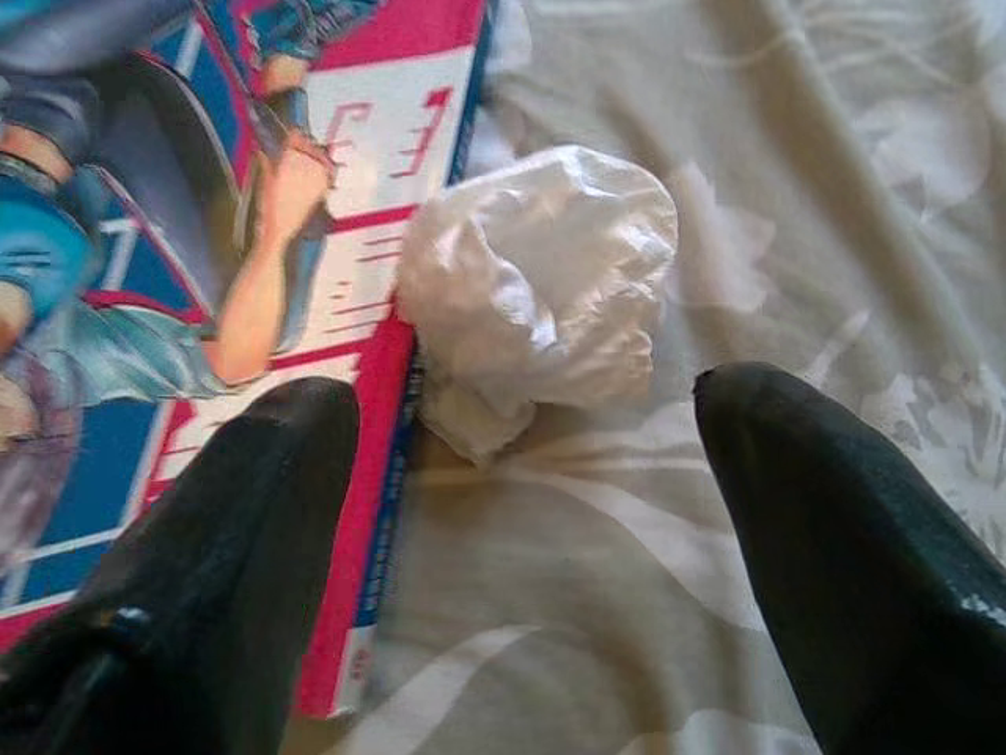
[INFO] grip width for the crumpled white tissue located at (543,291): 0.058 meters.
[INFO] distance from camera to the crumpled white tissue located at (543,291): 0.125 meters.
